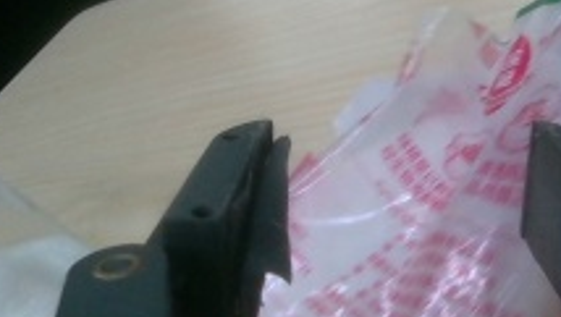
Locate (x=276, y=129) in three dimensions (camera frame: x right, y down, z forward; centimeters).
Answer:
(-0.1, -1.6, 31.8)

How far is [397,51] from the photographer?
11.92 inches

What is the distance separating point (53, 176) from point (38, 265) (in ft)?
0.53

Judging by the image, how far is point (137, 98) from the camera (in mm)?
455

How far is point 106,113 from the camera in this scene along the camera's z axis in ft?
1.52

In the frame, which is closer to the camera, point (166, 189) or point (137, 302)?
point (137, 302)

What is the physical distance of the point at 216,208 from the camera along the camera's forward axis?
2.93 inches

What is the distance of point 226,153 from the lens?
90 millimetres

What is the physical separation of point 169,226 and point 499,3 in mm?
260

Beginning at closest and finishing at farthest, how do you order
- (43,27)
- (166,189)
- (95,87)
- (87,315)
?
(87,315)
(166,189)
(95,87)
(43,27)

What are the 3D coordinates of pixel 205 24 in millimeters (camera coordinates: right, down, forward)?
(-62, -113, 486)

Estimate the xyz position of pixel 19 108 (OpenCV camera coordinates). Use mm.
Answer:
(-256, -50, 594)

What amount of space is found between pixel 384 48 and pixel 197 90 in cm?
14.8

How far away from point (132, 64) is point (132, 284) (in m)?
0.47

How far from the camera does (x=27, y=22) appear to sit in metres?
1.28

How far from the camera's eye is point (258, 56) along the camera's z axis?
392 millimetres

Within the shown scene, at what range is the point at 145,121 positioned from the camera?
41.7 cm

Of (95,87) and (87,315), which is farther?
(95,87)

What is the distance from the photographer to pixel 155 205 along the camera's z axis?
33.0 centimetres

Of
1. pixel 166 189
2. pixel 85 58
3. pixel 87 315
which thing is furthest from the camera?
pixel 85 58

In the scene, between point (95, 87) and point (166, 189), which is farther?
point (95, 87)

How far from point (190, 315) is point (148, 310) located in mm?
15

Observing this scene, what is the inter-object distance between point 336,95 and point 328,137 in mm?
33
